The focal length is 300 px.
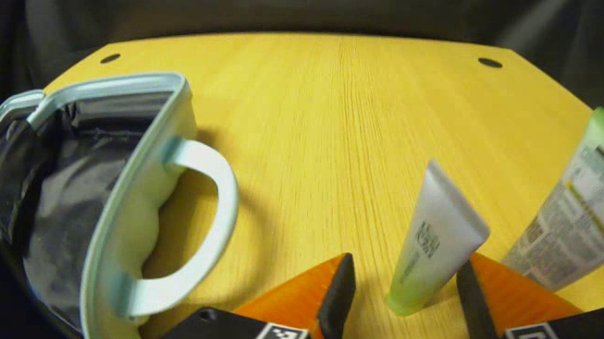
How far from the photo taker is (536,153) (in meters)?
0.236

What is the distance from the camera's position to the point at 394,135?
0.912 feet

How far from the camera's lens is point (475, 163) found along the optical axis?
23.6cm

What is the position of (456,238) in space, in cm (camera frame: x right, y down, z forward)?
(4.4, 2.5, 7.8)

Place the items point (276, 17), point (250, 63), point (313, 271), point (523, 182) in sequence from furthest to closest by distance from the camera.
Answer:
point (276, 17), point (250, 63), point (523, 182), point (313, 271)

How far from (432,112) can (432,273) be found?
0.263 m

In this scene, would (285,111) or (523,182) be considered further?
(285,111)

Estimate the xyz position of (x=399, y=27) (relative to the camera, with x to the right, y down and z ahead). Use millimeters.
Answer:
(193, -354, 551)

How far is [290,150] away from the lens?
0.269 meters

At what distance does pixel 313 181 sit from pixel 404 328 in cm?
14.1

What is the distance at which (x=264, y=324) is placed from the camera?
85 mm

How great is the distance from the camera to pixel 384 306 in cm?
15.3

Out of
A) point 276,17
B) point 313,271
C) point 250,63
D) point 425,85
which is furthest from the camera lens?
point 276,17

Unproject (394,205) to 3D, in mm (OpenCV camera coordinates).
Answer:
(67, 31, 210)

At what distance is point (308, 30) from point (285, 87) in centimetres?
30.6

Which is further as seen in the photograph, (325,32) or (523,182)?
(325,32)

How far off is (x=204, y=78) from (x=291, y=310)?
1.302 feet

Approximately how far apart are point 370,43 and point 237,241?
0.489 m

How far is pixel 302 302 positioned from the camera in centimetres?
10.7

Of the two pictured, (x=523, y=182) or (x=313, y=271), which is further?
(x=523, y=182)

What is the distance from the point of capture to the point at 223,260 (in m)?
0.188

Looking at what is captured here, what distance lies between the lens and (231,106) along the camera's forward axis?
0.340 metres

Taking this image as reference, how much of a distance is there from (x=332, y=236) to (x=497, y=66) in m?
0.496
